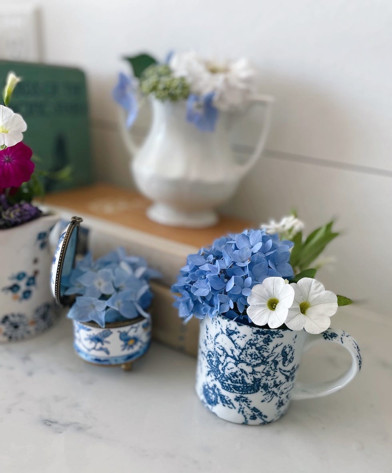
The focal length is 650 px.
Query: Determine whether the trinket box lid is positioned at a distance of less than 0.26 metres from the camera.
Options: No | Yes
Result: No
Query: Determine whether the blue and white toile mug is positioned at a distance of less than 0.21 metres from the camera.
Options: No | Yes
Result: No
Query: Determine whether the pitcher pedestal foot is positioned at a distance of less than 1 metre from the camera.
Options: No | Yes
Result: Yes
